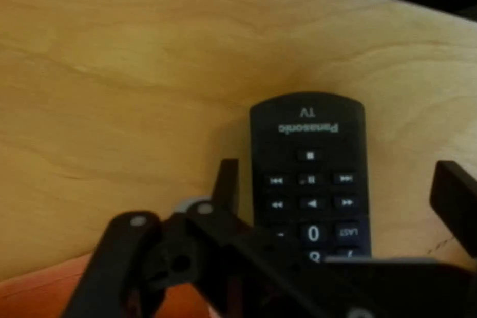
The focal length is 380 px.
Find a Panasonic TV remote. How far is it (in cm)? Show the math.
Position in the image: (312, 169)
Edge pixels: (252, 179), (367, 174)
Apparent size = sqrt((367 - 252)^2 + (179 - 174)^2) = 115 px
Physical size ≈ 4.8 cm
Distance from the camera = focal length * physical size / apparent size = 380 * 4.8 / 115 = 15.9 cm
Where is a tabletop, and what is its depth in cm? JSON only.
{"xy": [87, 103], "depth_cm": 17.9}
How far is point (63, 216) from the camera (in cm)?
18.5
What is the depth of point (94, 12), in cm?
17.4
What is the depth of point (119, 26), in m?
0.175
